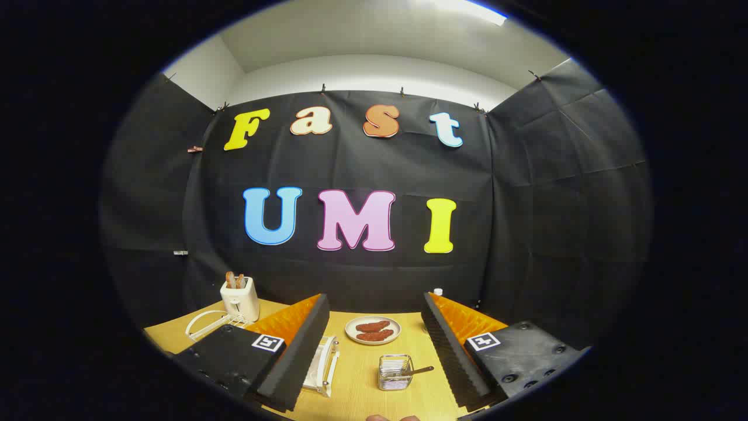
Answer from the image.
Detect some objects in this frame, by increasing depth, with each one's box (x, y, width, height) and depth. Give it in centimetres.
white toaster: [220, 277, 39, 45], 48.1 cm
colorful letter cutout: [243, 187, 59, 59], 76.6 cm
colorful letter cutout: [224, 108, 46, 42], 78.0 cm
colorful letter cutout: [317, 189, 78, 62], 82.2 cm
colorful letter cutout: [290, 106, 43, 29], 82.9 cm
colorful letter cutout: [363, 105, 37, 33], 87.0 cm
colorful letter cutout: [424, 198, 32, 55], 88.0 cm
colorful letter cutout: [430, 112, 33, 35], 91.2 cm

